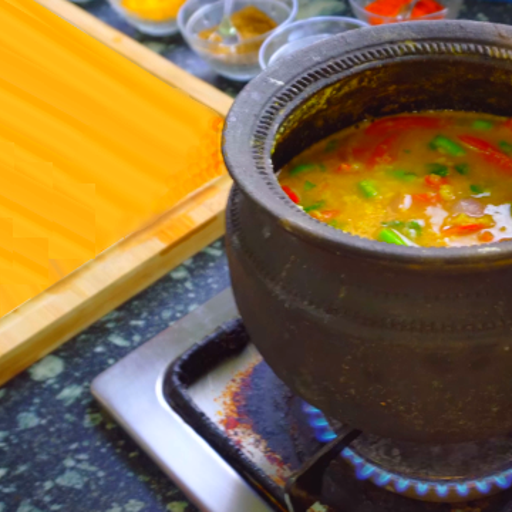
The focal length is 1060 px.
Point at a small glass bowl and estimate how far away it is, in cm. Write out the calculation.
Location: (303, 36)
Endpoints: (259, 54), (360, 20)
Size in the image = √((360 − 259)² + (54 − 20)²) = 107 px
Real size ≈ 8.4 cm
Depth = focal length × real size / size in the image = 1060 × 8.4 / 107 = 83.2 cm
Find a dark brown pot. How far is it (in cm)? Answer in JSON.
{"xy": [441, 299], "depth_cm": 45.3}
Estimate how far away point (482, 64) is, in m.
0.55
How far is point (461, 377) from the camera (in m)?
0.47
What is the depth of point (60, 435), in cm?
60.0
